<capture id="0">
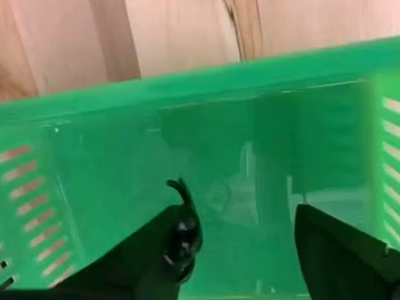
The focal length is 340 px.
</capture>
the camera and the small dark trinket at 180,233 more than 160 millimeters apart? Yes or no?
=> No.
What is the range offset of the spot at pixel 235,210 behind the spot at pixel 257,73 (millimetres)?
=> 70 millimeters.
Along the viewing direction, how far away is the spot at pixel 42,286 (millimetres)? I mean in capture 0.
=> 134 millimeters.
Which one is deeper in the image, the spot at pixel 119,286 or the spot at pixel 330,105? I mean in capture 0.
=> The spot at pixel 330,105.
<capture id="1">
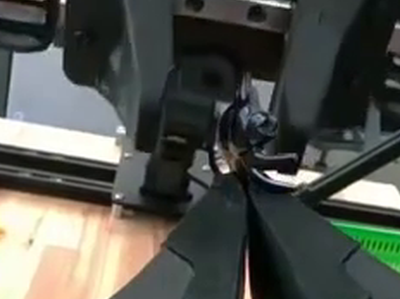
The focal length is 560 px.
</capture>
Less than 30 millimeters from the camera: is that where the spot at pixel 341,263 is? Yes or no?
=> No.
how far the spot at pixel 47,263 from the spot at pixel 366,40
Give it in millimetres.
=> 471 millimeters.
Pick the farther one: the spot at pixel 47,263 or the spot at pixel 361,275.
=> The spot at pixel 47,263.
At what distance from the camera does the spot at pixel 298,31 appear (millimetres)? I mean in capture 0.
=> 106 millimeters.
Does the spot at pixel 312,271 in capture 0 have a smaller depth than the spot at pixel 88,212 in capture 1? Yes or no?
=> Yes.
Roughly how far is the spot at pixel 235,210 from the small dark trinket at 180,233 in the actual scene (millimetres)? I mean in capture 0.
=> 42 millimeters.
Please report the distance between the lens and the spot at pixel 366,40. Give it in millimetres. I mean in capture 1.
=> 158 millimeters.
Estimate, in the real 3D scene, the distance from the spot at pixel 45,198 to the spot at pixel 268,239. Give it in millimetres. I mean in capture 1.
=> 611 millimeters.
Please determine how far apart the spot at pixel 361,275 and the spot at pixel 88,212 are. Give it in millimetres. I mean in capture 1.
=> 607 millimeters.
